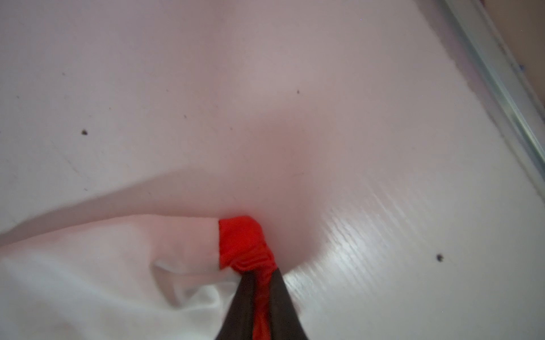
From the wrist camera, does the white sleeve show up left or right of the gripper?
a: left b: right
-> a
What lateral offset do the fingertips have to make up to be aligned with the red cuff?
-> 0.010 m left
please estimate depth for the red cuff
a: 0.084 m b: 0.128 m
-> a
